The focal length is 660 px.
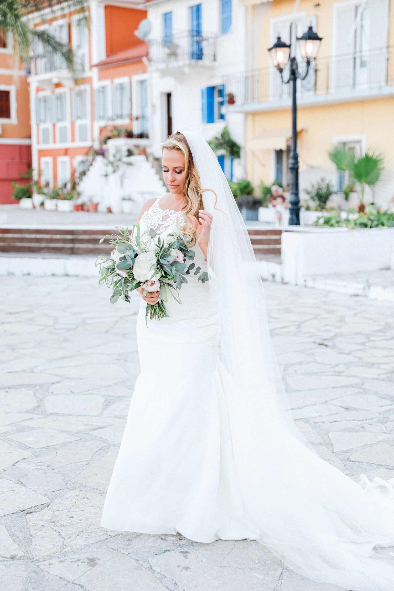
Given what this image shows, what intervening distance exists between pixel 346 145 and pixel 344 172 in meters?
0.92

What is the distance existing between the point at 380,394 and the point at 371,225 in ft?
26.0

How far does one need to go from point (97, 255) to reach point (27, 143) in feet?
73.6

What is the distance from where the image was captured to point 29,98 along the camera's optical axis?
33438mm

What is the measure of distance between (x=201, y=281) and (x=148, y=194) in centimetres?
2171

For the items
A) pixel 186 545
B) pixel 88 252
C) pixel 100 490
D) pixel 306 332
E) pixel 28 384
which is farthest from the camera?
pixel 88 252

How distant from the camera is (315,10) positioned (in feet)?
64.1

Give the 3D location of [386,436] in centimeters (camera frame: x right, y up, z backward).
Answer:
(119, -88, -412)

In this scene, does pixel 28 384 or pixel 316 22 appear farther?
pixel 316 22

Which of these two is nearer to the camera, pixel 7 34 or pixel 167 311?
pixel 167 311

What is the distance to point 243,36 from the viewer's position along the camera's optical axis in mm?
21734

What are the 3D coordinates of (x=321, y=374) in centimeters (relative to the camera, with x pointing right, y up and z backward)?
(105, -66, -553)

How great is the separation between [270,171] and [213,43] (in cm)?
520

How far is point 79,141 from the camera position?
29.5m

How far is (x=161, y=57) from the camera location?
79.4 feet

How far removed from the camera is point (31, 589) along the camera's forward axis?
2529 mm

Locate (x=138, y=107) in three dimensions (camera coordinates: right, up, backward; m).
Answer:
(-2.38, 7.57, -26.53)

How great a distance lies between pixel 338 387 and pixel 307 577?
8.70ft

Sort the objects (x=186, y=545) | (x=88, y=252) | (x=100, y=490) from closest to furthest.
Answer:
(x=186, y=545) < (x=100, y=490) < (x=88, y=252)

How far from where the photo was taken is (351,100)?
1880cm

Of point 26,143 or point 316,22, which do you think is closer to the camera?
point 316,22

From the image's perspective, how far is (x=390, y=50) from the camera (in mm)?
17828

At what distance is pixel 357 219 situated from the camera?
1256 centimetres
